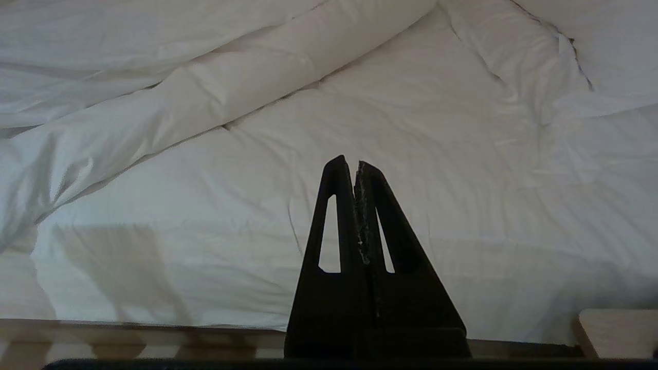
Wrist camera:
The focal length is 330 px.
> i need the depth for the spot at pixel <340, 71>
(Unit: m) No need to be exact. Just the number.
0.65
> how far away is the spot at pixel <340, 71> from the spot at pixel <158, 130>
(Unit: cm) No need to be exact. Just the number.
36
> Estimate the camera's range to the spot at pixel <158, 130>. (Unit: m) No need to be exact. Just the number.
0.45
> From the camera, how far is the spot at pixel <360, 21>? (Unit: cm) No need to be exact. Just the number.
62
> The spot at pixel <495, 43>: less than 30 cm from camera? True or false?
false
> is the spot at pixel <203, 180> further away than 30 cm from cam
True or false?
true
